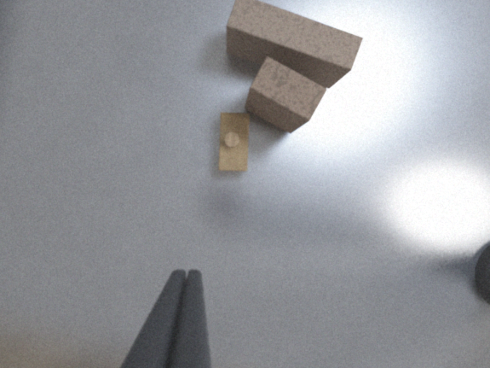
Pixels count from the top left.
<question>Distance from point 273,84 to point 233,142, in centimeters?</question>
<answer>9</answer>
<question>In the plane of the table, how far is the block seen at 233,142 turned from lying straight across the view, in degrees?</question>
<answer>88</answer>
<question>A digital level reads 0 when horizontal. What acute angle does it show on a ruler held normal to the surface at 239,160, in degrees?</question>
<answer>90</answer>
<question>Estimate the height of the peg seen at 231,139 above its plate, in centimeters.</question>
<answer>1</answer>
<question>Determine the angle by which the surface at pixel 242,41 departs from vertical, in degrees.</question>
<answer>0</answer>
